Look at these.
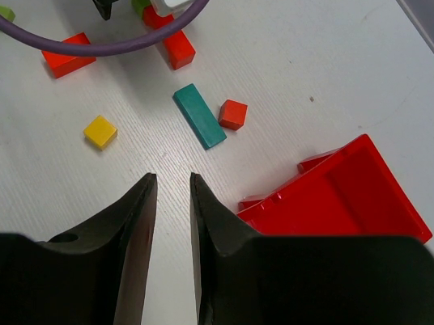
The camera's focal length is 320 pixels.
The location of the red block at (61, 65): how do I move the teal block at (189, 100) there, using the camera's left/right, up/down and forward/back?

13.5 cm to the left, 3.4 cm up, 2.8 cm back

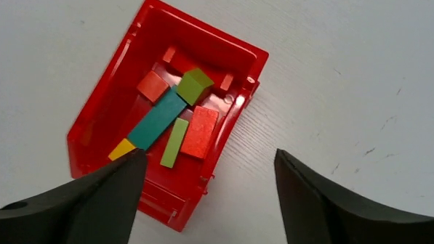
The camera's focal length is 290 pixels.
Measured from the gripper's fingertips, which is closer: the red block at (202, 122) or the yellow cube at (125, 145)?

the red block

